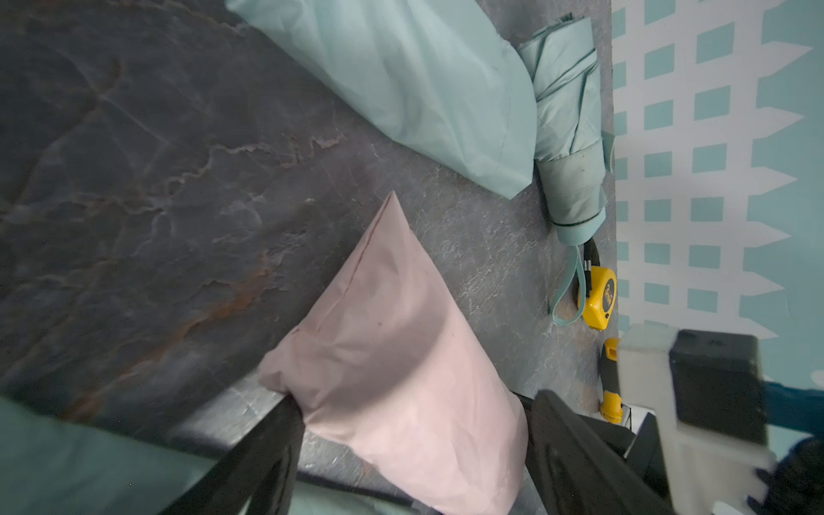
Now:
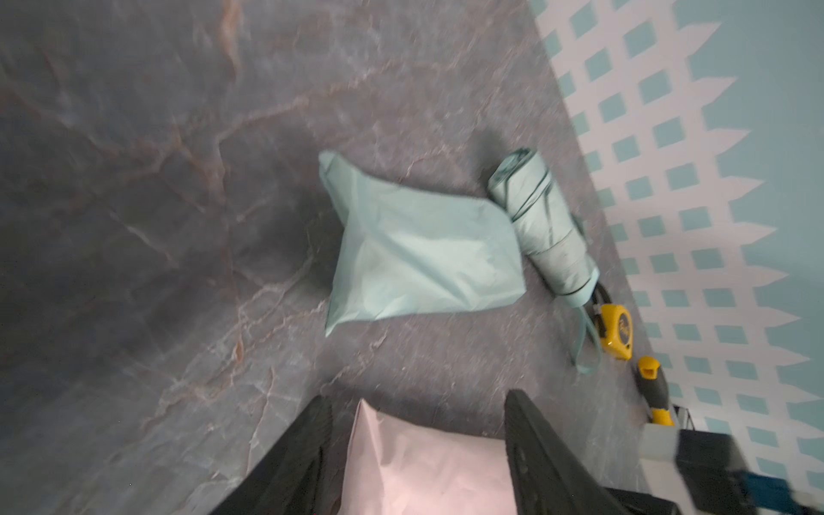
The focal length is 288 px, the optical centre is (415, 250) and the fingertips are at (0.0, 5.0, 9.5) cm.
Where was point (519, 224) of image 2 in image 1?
[542, 107]
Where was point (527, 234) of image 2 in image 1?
[548, 126]
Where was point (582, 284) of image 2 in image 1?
[588, 216]
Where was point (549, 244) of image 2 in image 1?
[569, 150]
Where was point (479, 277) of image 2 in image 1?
[485, 127]
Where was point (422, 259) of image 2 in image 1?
[427, 37]
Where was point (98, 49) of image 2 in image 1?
out of view
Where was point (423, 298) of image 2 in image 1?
[413, 99]
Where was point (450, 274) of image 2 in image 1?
[452, 92]
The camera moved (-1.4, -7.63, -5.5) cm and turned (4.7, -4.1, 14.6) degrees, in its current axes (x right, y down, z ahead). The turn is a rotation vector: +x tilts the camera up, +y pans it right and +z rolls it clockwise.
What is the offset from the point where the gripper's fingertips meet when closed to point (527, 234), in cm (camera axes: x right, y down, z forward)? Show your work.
Same point in image 1: (548, 126)
Lens distortion: small
Without the rotation = (548, 126) rotated by (-4.7, 4.1, -14.6) degrees = (535, 118)
Disparity in y = 118 - 234 = -116 px
Pixels from centre = 118 - 250 = -132 px
Depth = (focal length × move down - pixels from centre × move ahead) / disparity = (288 × (-7.63) - (-132) × (-5.5)) / (-116) = (-2197.44 - 726) / (-116) = -2923.44 / (-116) = 25.2 cm
Right of the camera = (x - centre x) × depth / focal length = (527 - 415) × 25.2 / 288 = 9.8 cm
Down from the camera = (y - centre y) × depth / focal length = (234 - 250) × 25.2 / 288 = -1.4 cm
From the fingertips = (right, down, depth) - fingertips = (9.8, -1.4, 25.2) - (0.0, 5.0, 9.5) = (9.8, -6.4, 15.7) cm
Between the fingers? no
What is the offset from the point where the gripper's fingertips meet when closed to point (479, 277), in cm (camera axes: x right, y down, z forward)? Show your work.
Same point in image 1: (485, 127)
Lens distortion: small
Without the rotation = (485, 127) rotated by (-4.7, 4.1, -14.6) degrees = (474, 136)
Disparity in y = 136 - 277 = -141 px
Pixels from centre = 136 - 250 = -114 px
Depth = (focal length × move down - pixels from centre × move ahead) / disparity = (288 × (-7.63) - (-114) × (-5.5)) / (-141) = (-2197.44 - 627) / (-141) = -2824.44 / (-141) = 20.0 cm
Right of the camera = (x - centre x) × depth / focal length = (479 - 415) × 20.0 / 288 = 4.4 cm
Down from the camera = (y - centre y) × depth / focal length = (277 - 250) × 20.0 / 288 = 1.9 cm
From the fingertips = (right, down, depth) - fingertips = (4.4, 1.9, 20.0) - (0.0, 5.0, 9.5) = (4.4, -3.1, 10.5) cm
Between the fingers? no
